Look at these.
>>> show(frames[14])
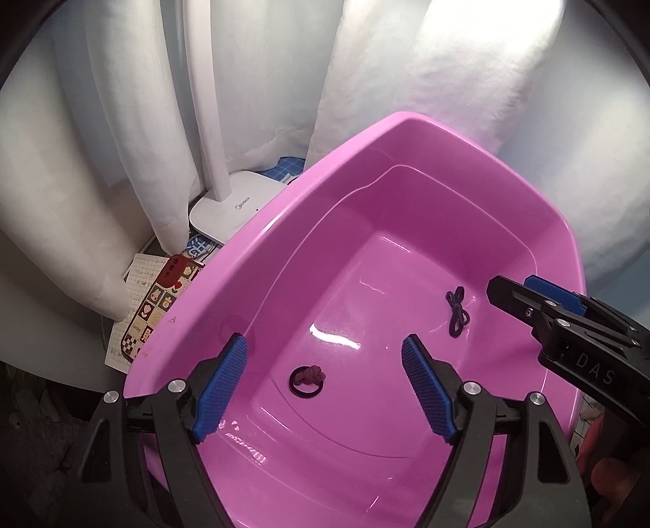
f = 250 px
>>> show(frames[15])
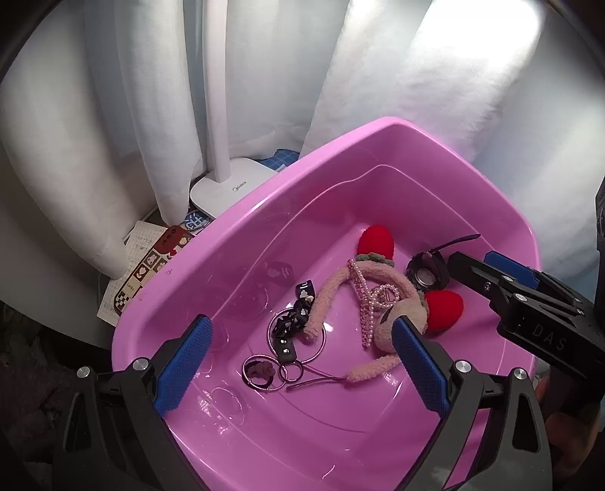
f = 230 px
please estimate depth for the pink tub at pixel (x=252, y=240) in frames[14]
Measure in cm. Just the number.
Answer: 11.9
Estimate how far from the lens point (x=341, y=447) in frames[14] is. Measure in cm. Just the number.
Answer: 22.6
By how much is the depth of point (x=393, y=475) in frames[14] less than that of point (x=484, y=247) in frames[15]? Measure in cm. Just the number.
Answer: 3.8
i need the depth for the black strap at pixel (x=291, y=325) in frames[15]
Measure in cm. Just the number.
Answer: 26.0
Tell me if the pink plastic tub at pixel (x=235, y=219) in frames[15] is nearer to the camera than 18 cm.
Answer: yes
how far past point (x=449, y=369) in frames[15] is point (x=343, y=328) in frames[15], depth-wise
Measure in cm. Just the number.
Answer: 22.5
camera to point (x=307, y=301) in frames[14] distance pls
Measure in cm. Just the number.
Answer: 25.5
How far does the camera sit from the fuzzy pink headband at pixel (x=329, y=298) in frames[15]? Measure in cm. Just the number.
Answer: 28.3
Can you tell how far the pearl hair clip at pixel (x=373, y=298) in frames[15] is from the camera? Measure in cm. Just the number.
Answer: 28.2
